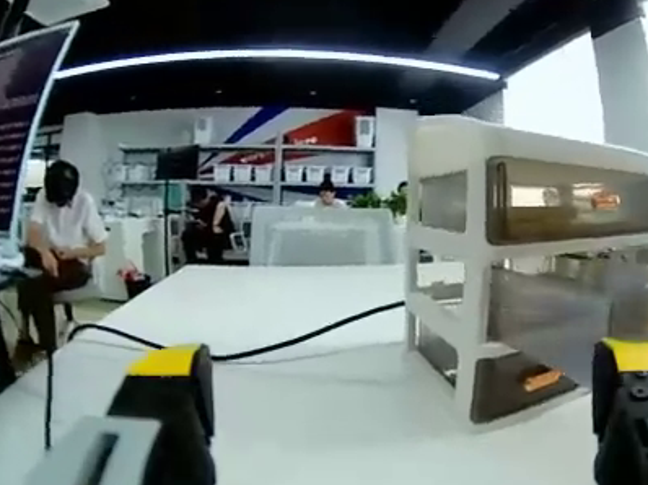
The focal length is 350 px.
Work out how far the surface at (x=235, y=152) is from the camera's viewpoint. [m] 5.053 metres.
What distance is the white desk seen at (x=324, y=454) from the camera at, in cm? 21.2 centimetres.
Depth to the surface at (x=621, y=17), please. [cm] 148.1 centimetres.
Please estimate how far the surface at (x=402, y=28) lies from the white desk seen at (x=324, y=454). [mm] 3801 millimetres.
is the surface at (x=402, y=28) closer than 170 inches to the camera Yes.
